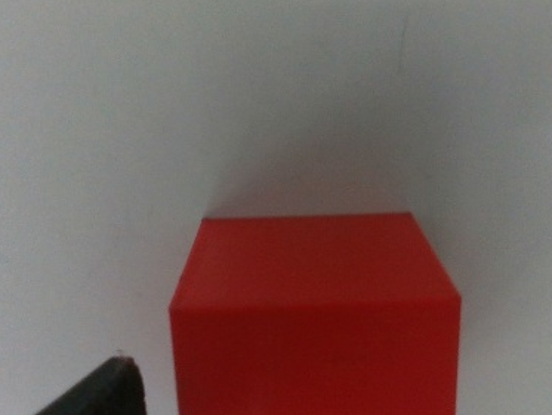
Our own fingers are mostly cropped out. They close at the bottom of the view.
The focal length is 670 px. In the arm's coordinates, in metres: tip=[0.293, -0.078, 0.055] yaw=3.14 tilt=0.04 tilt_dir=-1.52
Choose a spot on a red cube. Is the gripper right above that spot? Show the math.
Red cube: pixel (312, 357)
Where the gripper would land: (350, 407)
Offset right in the image ≈ -0.007 m
Offset up in the image ≈ 0.010 m
Image right, in the arm's axes = (cos(yaw), sin(yaw)) = (cos(3.14), sin(3.14)) = (-1.000, 0.002)
Image up, in the arm's axes = (-sin(yaw), cos(yaw)) = (-0.002, -1.000)
Move = offset right × image right + offset up × image up = -0.007 × (-1.000, 0.002) + 0.010 × (-0.002, -1.000) = (0.007, -0.010) m
Goal = tip + move = (0.293, -0.078) + (0.007, -0.010) = (0.300, -0.088) m
Length of the move = √(0.007² + (-0.010)²) = 0.012 m
Lined up (within 0.02 m)? 0.012 < 0.02, so yes
